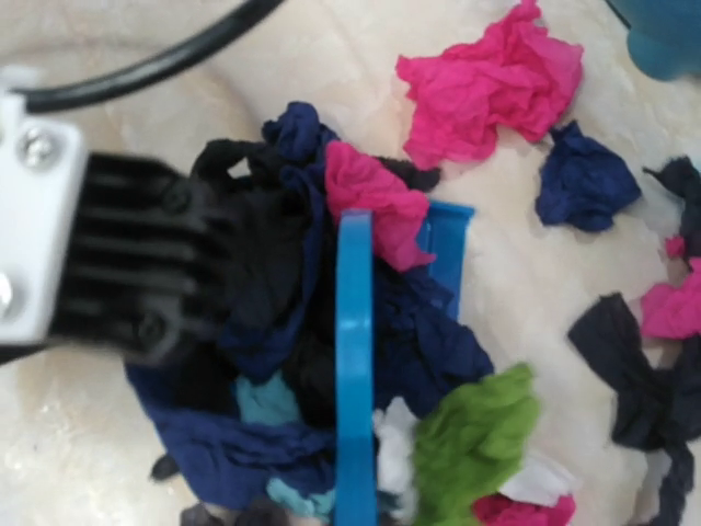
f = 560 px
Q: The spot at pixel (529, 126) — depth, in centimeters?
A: I'd say 22.7 cm.
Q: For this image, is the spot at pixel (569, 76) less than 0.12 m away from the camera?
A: no
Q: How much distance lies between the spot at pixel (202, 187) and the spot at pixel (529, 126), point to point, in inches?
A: Roughly 7.0 in.
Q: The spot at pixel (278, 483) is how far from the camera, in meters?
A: 0.172 m from the camera.
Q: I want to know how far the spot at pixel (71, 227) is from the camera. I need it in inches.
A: That's 3.3 in.
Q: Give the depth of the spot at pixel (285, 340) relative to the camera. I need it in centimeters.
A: Looks like 17.9 cm.
